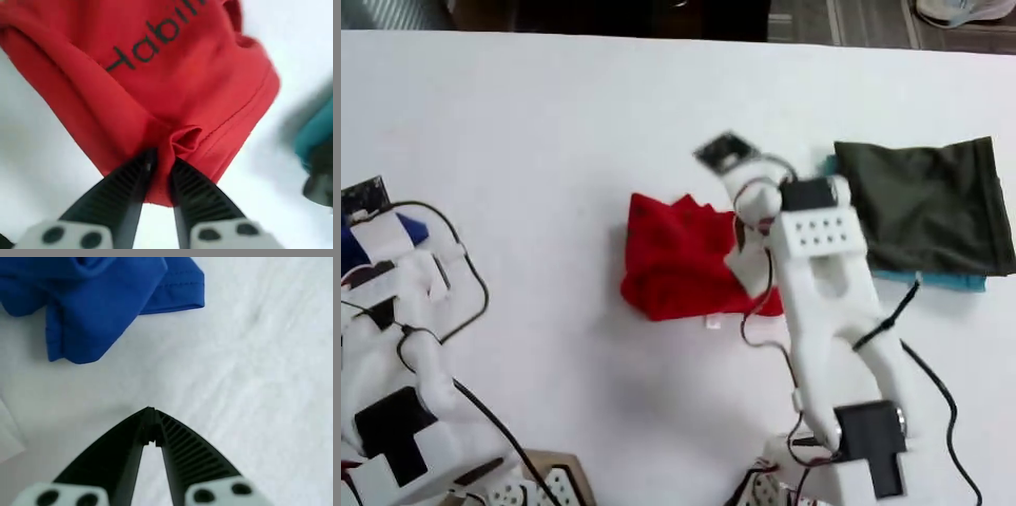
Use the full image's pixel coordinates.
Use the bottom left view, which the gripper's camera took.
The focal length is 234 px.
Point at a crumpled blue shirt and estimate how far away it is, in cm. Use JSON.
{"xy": [99, 293], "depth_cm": 9.2}
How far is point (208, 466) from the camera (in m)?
0.087
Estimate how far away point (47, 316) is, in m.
0.100
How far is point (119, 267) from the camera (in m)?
0.092
